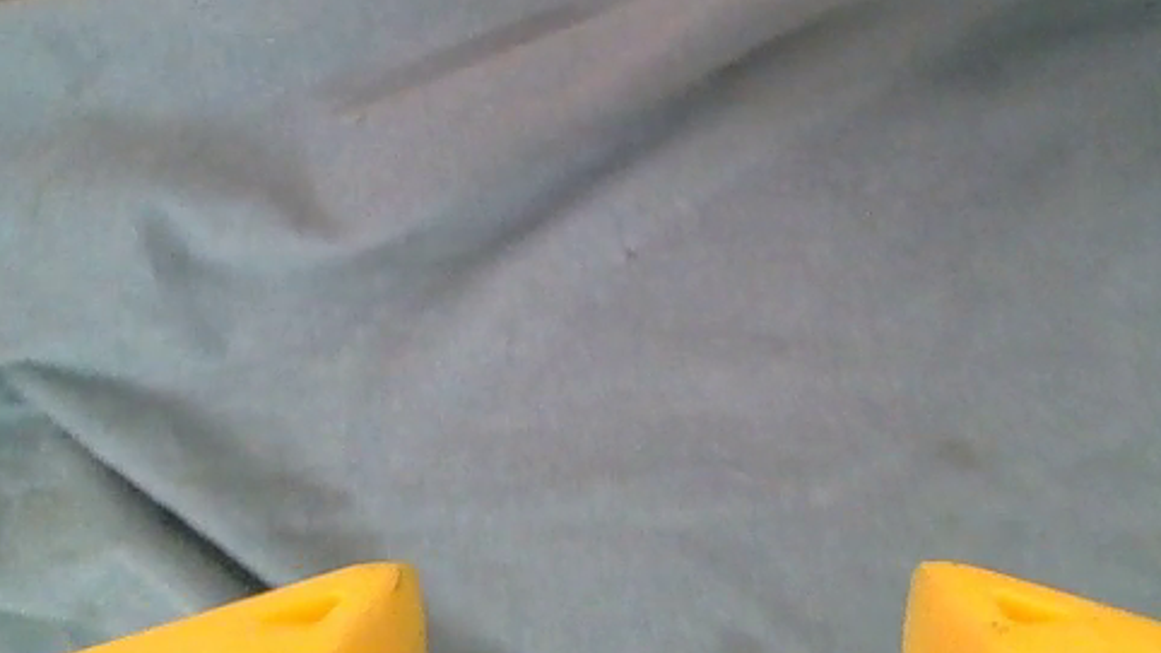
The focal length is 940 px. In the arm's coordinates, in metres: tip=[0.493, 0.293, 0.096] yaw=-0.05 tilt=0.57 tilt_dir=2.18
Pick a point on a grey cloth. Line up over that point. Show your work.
Grey cloth: at (663, 295)
Where the gripper would land: (816, 456)
Offset right in the image ≈ -0.027 m
Offset up in the image ≈ 0.028 m
Image right, in the arm's axes = (cos(yaw), sin(yaw)) = (cos(-0.05), sin(-0.05)) = (0.999, -0.050)
Image up, in the arm's axes = (-sin(yaw), cos(yaw)) = (0.050, 0.999)
Move = offset right * image right + offset up * image up = -0.027 * (0.999, -0.050) + 0.028 * (0.050, 0.999) = (-0.026, 0.029) m
Target = tip + move = (0.493, 0.293) + (-0.026, 0.029) = (0.467, 0.322) m
Length of the move = sqrt((-0.026)^2 + 0.029^2) = 0.039 m
Lined up already (within 0.02 m)? 0.039 >= 0.02, so no
